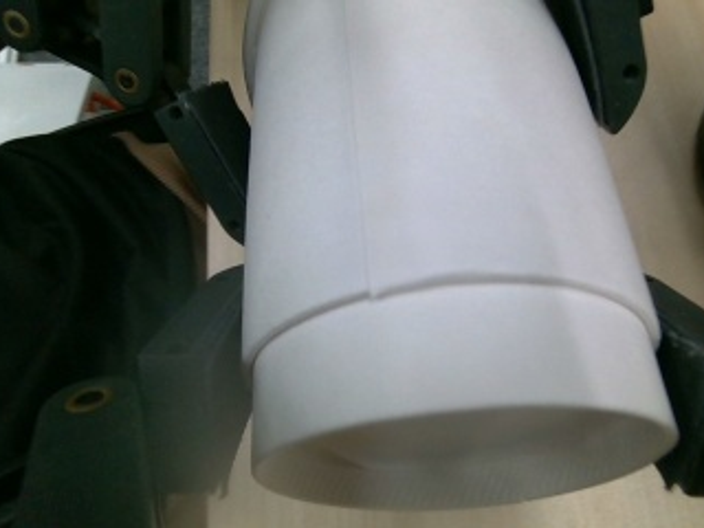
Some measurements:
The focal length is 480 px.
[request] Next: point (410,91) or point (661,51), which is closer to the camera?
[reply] Point (410,91).
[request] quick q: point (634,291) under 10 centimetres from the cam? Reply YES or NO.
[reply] YES.
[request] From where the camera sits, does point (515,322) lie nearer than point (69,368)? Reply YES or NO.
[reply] YES.
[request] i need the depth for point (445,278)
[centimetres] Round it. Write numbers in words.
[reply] Five centimetres.
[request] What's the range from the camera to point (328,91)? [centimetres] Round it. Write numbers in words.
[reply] Seven centimetres.
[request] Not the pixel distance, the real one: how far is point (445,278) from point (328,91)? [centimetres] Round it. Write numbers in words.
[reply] Three centimetres.
